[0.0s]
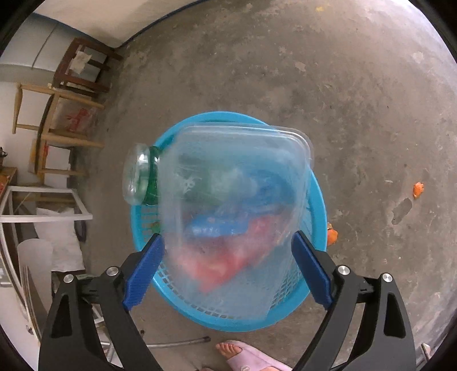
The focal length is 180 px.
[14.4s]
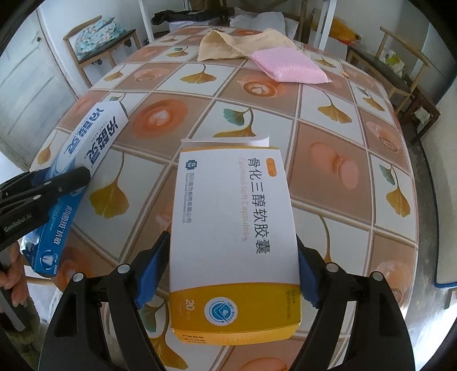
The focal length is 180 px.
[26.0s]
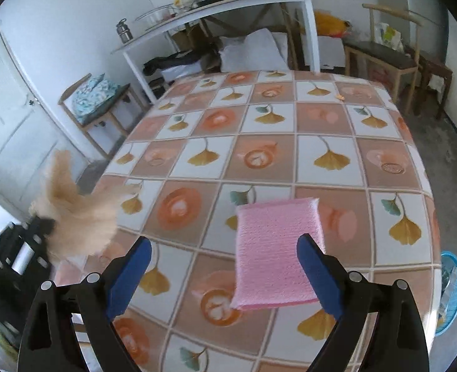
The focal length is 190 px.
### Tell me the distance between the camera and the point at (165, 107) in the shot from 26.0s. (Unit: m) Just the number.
0.481

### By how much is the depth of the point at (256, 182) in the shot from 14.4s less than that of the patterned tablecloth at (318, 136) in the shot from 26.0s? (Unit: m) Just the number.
0.159

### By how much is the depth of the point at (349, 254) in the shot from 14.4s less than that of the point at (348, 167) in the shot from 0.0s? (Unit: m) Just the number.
0.174

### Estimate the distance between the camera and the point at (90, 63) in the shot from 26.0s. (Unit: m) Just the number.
1.111

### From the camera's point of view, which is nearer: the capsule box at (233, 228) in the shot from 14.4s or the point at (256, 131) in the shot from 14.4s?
capsule box at (233, 228) in the shot from 14.4s

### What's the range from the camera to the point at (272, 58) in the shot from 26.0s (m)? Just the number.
1.229

